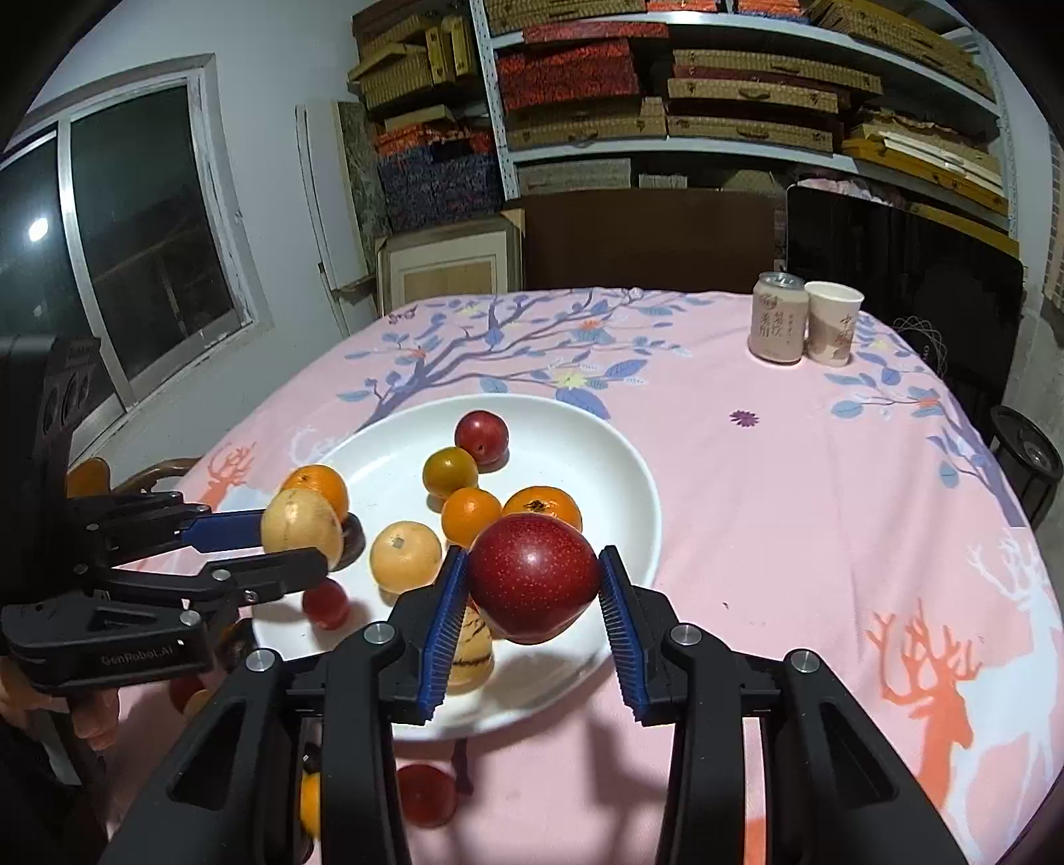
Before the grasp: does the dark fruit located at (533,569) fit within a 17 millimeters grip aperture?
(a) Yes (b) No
b

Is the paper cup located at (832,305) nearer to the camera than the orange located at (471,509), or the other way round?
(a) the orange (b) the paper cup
a

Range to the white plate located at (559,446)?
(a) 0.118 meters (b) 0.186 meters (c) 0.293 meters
c

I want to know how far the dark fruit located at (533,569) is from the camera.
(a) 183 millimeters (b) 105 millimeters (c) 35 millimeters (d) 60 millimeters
b

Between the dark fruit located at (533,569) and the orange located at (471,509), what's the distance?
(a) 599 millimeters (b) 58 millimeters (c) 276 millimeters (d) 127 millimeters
d

